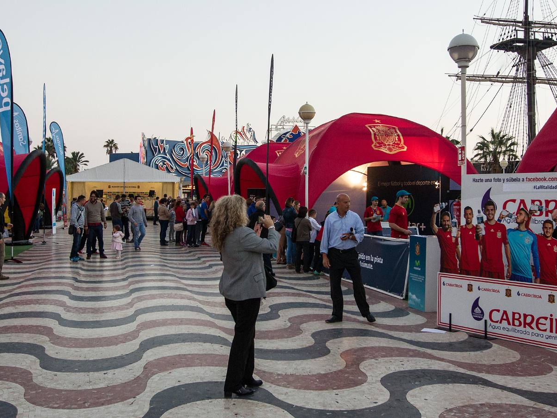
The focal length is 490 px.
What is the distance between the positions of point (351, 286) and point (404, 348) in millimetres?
3881

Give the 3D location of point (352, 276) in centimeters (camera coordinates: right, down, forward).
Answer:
(99, 89, 651)

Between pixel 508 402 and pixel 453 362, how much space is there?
3.46ft

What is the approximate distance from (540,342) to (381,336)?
1.76 m

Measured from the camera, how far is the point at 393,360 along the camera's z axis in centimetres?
486

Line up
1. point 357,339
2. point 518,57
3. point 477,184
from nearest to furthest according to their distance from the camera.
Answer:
1. point 357,339
2. point 477,184
3. point 518,57

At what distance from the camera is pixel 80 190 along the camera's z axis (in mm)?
32810

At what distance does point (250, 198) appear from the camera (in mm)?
16543

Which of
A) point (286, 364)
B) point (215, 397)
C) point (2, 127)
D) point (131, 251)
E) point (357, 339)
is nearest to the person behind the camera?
point (215, 397)

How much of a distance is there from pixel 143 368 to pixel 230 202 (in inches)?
72.9

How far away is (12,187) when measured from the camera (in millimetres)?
11889

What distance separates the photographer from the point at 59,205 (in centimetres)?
2622

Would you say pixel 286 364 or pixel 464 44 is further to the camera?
pixel 464 44

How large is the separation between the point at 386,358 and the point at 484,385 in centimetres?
105

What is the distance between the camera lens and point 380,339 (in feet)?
18.5

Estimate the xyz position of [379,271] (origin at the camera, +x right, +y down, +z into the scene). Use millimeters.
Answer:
(1840, 1135, 8844)

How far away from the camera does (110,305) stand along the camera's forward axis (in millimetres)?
7505

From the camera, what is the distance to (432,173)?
16468 millimetres

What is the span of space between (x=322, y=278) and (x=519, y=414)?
6848mm

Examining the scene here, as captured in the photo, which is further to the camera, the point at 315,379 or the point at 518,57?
the point at 518,57

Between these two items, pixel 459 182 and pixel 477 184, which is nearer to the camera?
pixel 477 184

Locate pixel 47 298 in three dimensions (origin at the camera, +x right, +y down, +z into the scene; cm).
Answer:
(-355, 139, 791)

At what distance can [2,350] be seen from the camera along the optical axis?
5.28m
